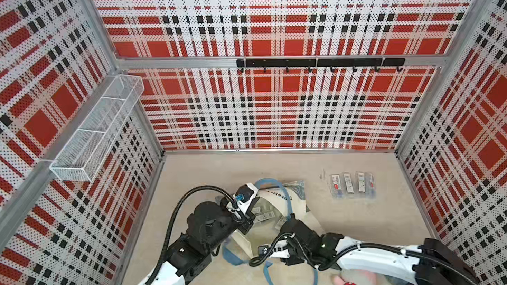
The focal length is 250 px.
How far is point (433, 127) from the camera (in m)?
1.023
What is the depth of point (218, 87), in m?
1.019
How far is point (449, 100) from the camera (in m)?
0.939
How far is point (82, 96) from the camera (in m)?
0.771
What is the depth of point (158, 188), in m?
1.128
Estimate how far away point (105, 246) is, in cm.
87.3
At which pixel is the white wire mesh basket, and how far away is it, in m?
(80, 160), 0.694 m
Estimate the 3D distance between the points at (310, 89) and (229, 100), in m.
0.341
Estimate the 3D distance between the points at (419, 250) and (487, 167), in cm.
51.7
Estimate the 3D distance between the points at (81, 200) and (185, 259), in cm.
46.7
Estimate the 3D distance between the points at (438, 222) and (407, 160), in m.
0.331
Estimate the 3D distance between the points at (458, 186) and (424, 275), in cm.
63.1
